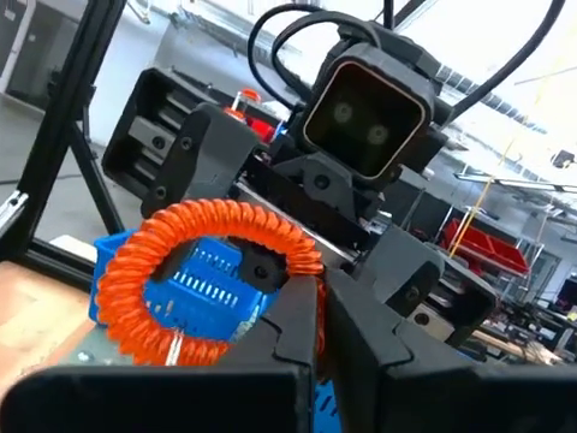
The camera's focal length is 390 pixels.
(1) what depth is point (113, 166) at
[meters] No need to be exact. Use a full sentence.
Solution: The depth of point (113, 166) is 0.18 m.
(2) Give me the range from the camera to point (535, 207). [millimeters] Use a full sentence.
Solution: From the viewpoint of this photo, point (535, 207) is 4680 mm away.
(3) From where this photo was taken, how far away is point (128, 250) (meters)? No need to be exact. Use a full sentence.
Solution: The camera sees point (128, 250) at a depth of 0.09 m.
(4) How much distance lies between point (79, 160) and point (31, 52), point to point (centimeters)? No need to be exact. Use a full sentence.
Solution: The direct distance between point (79, 160) and point (31, 52) works out to 514 cm.
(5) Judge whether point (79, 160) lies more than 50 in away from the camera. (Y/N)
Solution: N
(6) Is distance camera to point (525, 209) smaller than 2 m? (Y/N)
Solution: N
